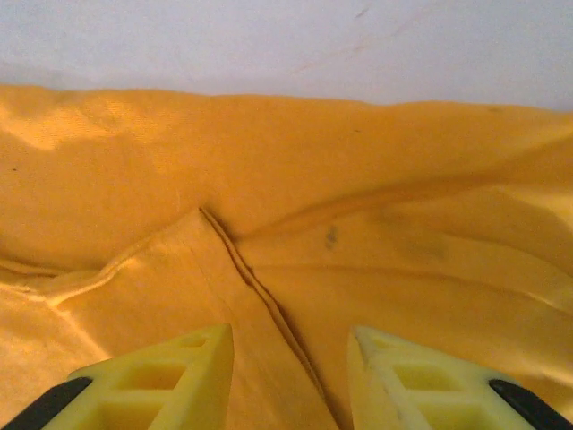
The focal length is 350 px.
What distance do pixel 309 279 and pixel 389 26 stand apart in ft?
0.32

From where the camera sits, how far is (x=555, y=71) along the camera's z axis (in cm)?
11.4

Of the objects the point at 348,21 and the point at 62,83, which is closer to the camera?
the point at 348,21

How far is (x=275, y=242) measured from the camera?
5.42 inches

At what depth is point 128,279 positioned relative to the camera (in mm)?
151

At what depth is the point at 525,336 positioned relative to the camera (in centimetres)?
11.8

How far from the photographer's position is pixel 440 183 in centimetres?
12.3

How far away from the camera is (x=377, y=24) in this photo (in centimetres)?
12.7

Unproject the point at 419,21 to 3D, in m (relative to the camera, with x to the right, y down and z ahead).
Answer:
(0.048, -0.068, 0.123)

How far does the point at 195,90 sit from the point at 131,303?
95 millimetres

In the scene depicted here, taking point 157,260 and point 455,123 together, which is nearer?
point 455,123

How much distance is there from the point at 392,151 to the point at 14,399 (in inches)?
8.34

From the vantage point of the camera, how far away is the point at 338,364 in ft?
0.43

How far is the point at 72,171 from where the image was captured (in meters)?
0.15

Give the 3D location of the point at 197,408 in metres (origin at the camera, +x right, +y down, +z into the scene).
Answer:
(-0.015, 0.034, 0.062)

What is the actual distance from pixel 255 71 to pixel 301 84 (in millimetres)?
20

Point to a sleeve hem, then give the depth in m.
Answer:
[255, 287], 0.140 m
